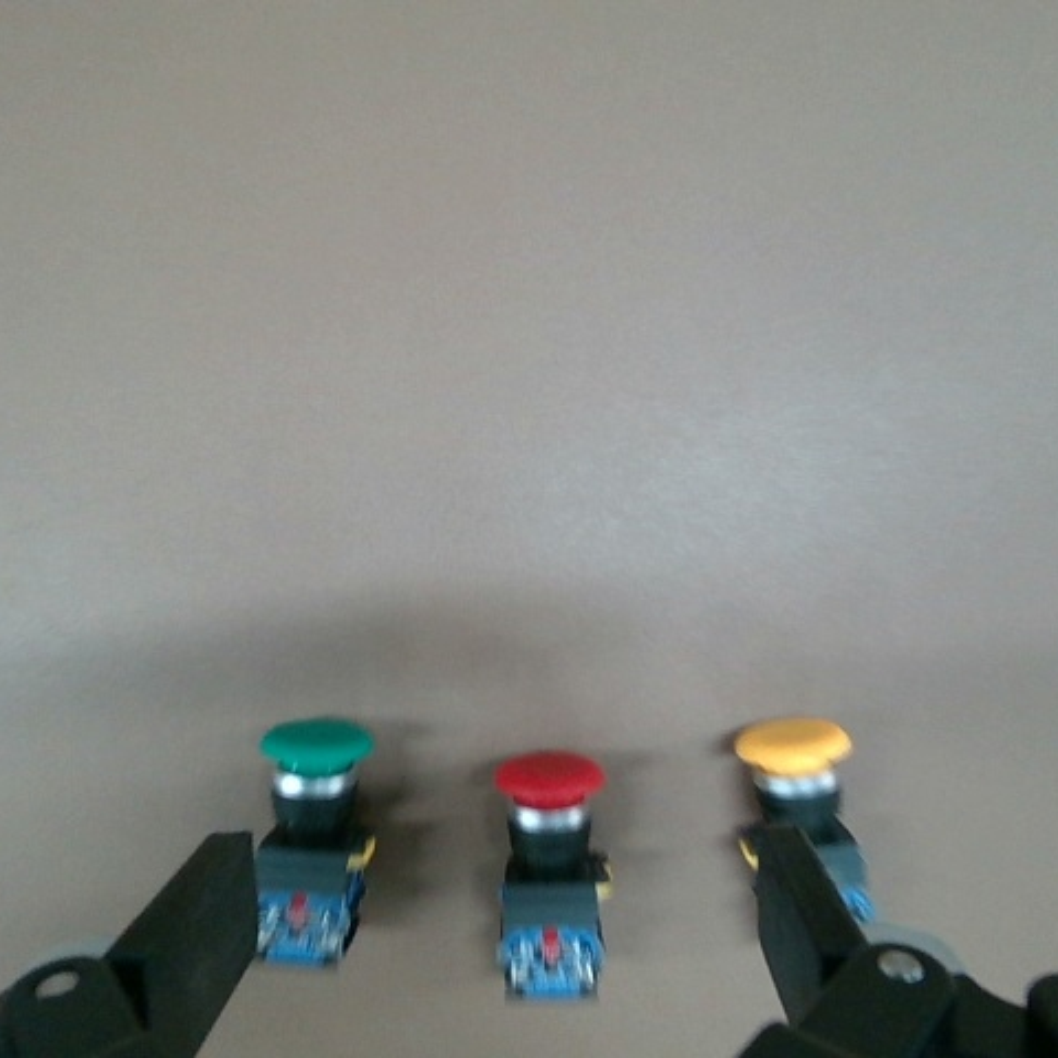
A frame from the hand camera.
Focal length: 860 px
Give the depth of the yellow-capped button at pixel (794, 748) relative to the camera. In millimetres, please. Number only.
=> 288
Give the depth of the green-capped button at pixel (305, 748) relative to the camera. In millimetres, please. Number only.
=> 287
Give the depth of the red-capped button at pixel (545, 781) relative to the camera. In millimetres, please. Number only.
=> 291
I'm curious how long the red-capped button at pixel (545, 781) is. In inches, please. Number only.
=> 1.5
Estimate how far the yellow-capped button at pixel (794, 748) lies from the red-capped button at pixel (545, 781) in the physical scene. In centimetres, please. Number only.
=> 8.5
